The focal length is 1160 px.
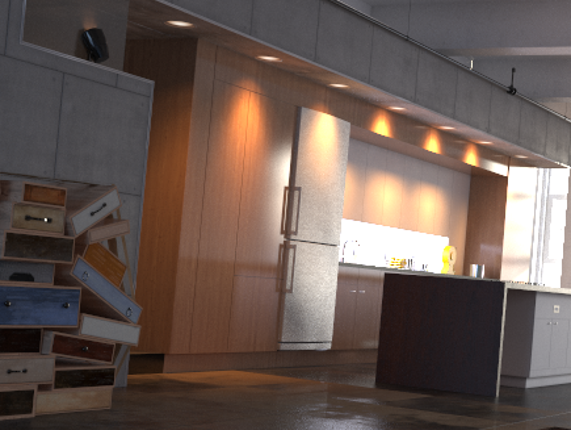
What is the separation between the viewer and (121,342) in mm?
7053

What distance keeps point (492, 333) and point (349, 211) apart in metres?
3.66

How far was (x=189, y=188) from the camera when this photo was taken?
31.4 ft

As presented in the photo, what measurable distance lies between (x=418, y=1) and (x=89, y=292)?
276 inches

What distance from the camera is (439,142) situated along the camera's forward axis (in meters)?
13.6

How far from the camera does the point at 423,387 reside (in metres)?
9.88

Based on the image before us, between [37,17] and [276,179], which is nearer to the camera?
[37,17]

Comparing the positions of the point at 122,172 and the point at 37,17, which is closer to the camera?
the point at 37,17

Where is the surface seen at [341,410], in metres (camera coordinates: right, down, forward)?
(0.38, 1.30, 7.68)

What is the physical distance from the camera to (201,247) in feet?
31.9

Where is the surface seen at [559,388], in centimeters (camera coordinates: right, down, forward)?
(262, 166, 1089)

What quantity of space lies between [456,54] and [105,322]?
7070mm

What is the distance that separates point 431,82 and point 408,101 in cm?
57

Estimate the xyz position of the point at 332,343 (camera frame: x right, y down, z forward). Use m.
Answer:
(0.48, 1.29, 11.67)

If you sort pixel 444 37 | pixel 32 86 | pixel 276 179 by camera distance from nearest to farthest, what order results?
pixel 32 86, pixel 276 179, pixel 444 37

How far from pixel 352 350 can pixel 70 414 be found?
19.4ft

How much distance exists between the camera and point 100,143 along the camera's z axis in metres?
7.92

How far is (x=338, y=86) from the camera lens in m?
11.2

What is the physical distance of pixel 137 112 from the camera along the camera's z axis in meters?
8.22

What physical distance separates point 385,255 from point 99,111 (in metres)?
6.90

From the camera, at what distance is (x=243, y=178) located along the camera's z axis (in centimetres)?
1021

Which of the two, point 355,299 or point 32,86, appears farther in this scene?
point 355,299

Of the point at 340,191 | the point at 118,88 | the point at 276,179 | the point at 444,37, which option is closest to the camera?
the point at 118,88
